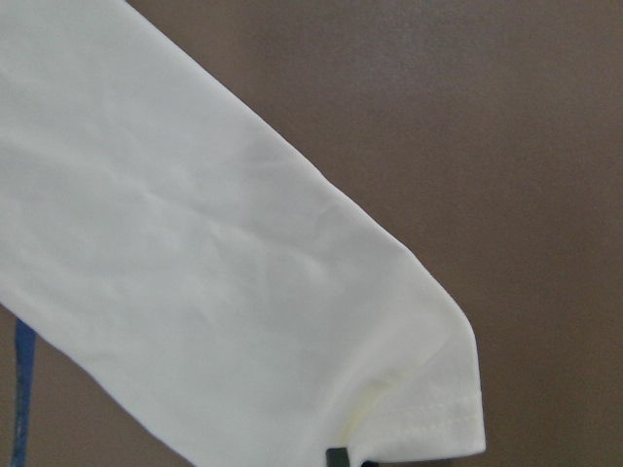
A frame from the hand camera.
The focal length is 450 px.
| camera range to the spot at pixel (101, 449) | 7.5 inches. |
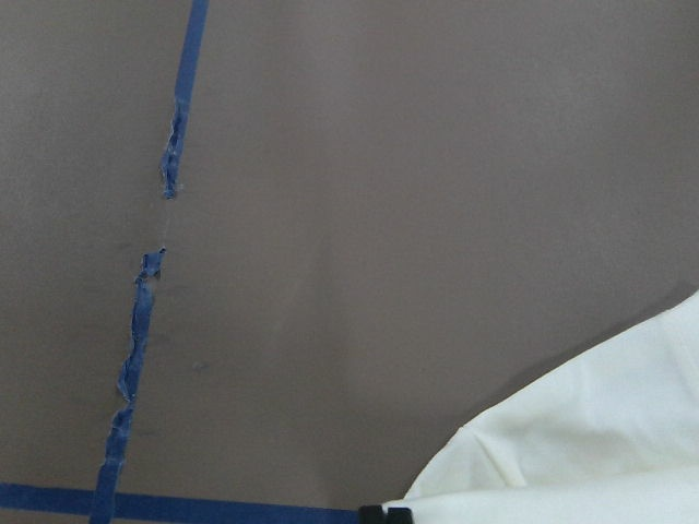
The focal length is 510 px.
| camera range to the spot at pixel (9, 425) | 9.0 inches. |
